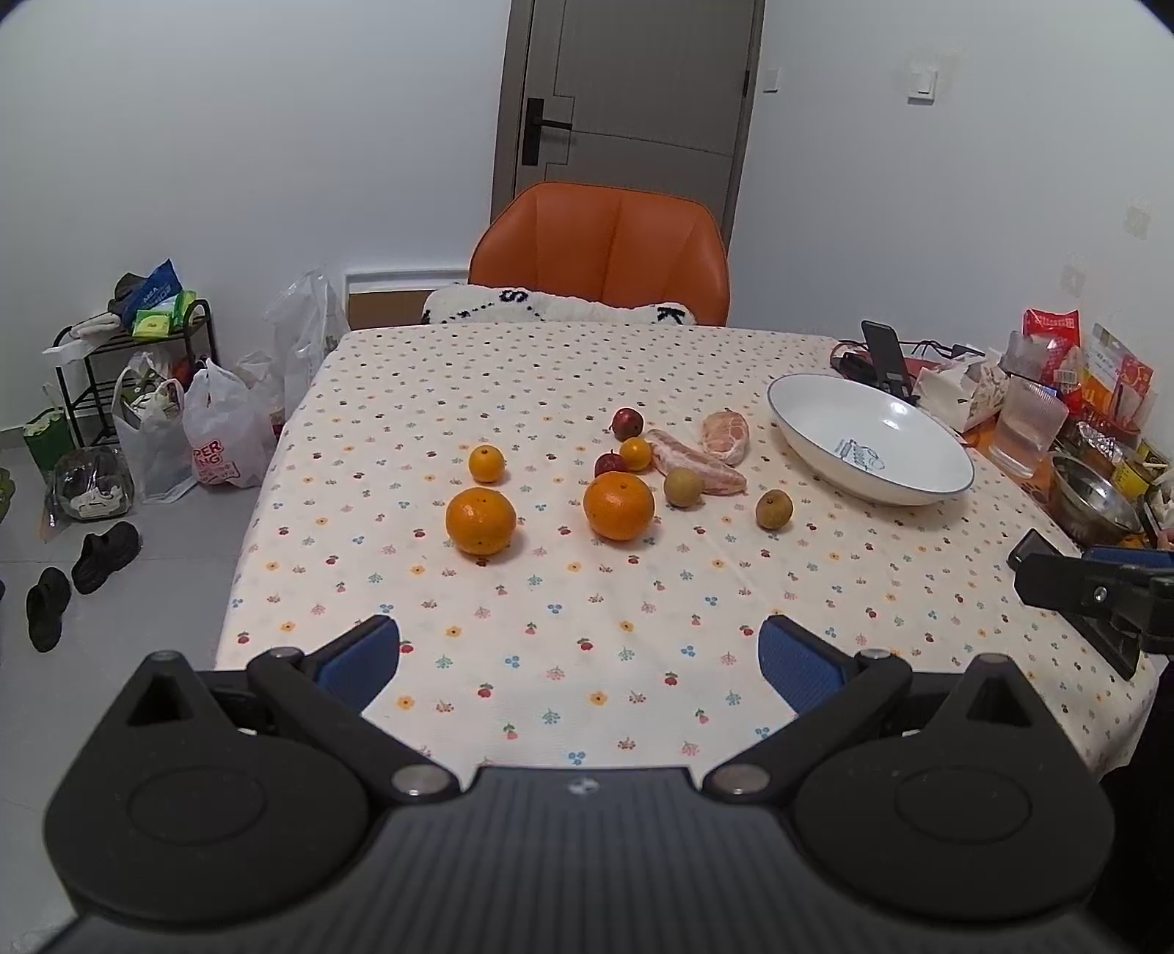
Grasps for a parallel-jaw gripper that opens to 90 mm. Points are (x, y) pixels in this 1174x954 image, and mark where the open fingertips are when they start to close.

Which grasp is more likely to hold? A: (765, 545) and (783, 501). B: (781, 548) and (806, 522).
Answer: A

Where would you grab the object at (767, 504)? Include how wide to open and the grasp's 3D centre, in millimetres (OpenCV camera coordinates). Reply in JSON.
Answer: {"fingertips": [[736, 522], [799, 511]], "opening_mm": 58, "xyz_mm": [131, 19, 368]}

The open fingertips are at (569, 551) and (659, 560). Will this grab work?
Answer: No

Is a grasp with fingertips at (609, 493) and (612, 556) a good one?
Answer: Yes

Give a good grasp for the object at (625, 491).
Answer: [[573, 514], [655, 524]]

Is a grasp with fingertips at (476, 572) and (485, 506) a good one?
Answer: Yes

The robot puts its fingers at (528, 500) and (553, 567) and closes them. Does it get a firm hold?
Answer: No

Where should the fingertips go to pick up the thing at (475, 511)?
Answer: [[431, 555], [529, 521]]

